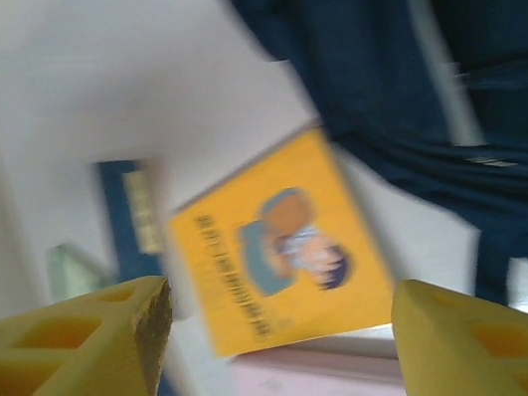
Question: Which is farther from the gripper's fingertips, the light grey strip @ [463, 127] or the pink case @ [280, 371]? Format: JSON
Answer: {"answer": "pink case"}

Question: What camera-frame translation would place the bag @ [492, 83] exactly where the light grey strip @ [463, 127] is (left/right, up/down, forward/back)? [m] Count right and up and forward as positive. Format: JSON
Answer: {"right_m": -0.009, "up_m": -0.019, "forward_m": 0.007}

